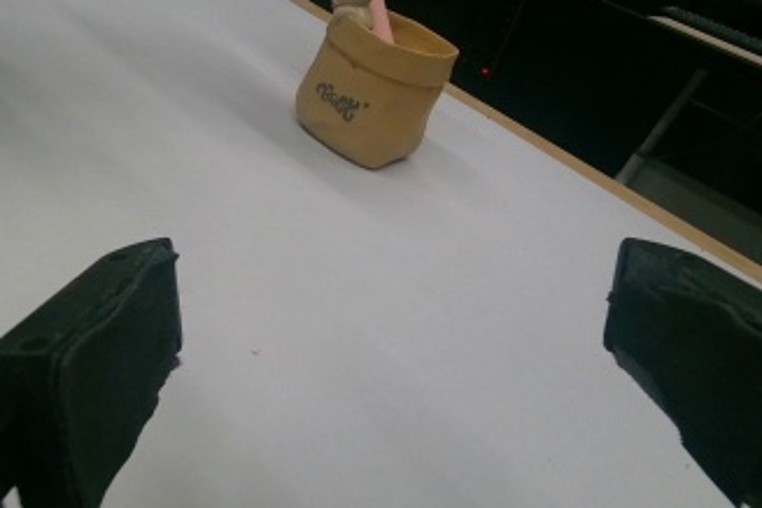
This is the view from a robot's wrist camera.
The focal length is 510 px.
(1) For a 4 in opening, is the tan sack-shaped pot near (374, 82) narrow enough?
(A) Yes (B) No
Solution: (A) Yes
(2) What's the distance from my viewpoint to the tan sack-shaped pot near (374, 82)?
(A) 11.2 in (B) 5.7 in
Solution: (A) 11.2 in
